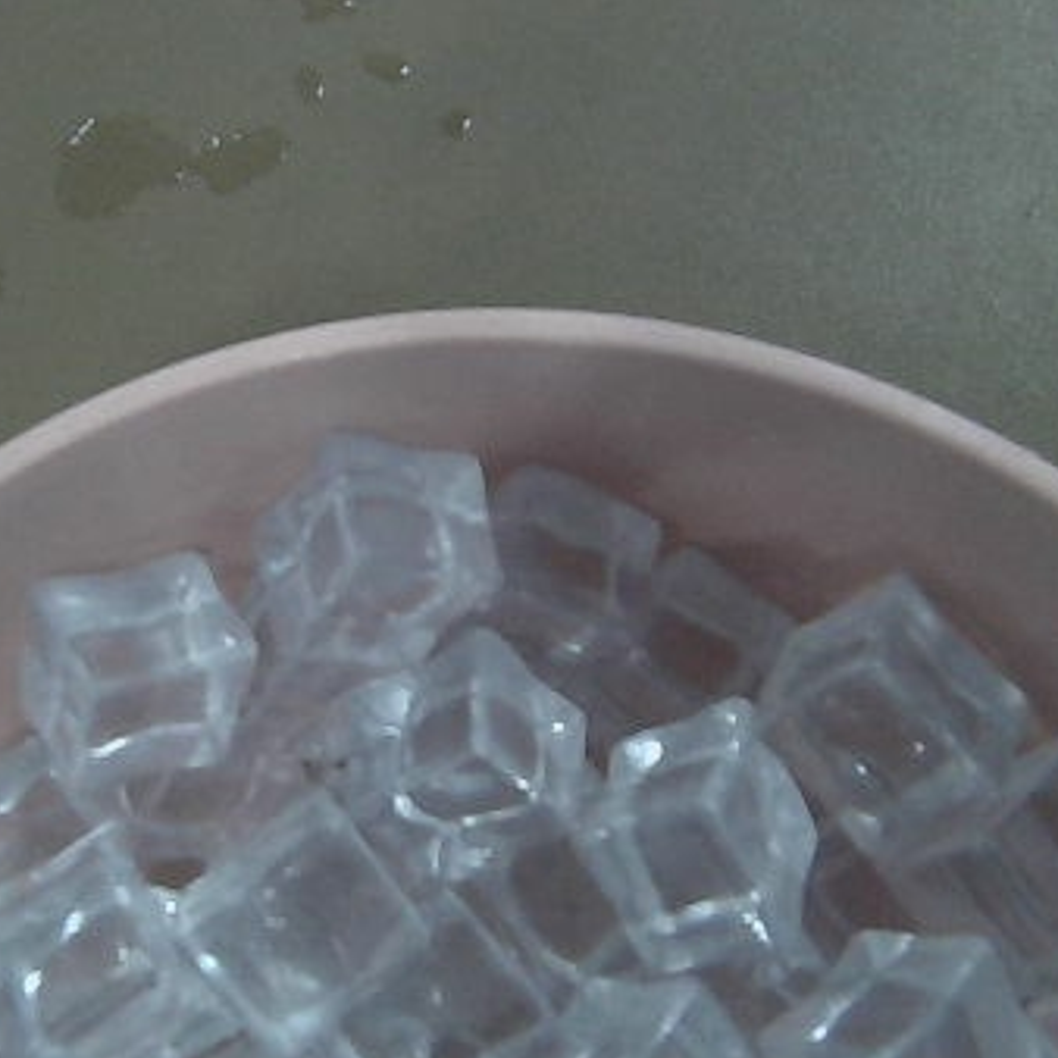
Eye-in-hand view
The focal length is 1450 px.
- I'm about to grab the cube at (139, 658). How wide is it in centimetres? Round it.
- 3 centimetres
